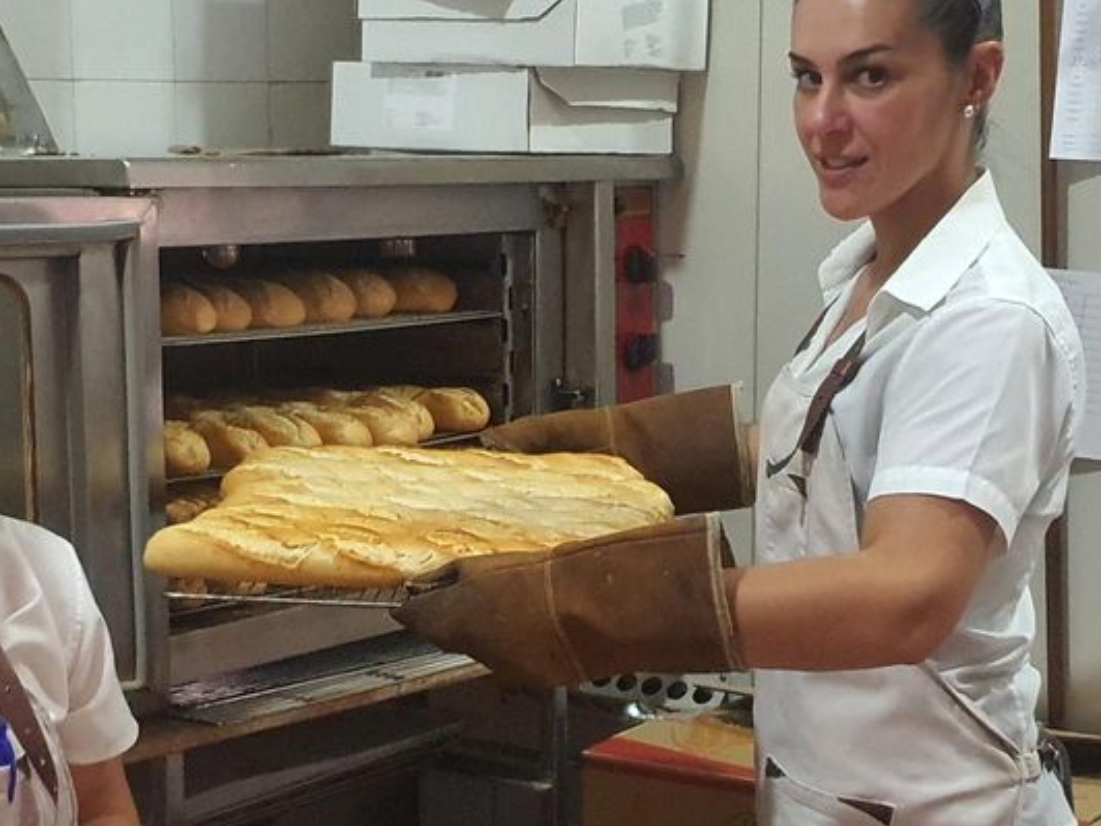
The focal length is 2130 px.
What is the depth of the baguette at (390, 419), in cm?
298.0
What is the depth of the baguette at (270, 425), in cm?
288.6
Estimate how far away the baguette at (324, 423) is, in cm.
290.6
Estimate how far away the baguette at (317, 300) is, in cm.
294.7
